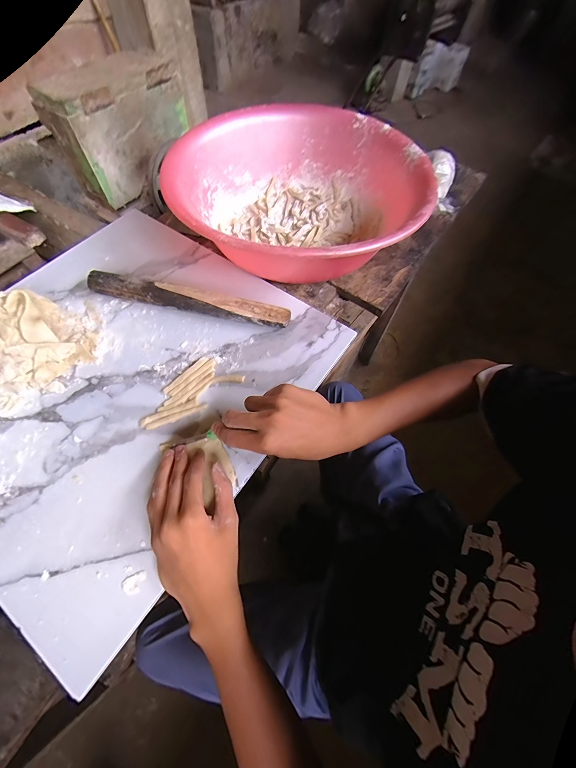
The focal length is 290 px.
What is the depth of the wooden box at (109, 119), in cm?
79.4
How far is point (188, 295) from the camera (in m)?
0.418
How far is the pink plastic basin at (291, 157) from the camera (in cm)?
50.1
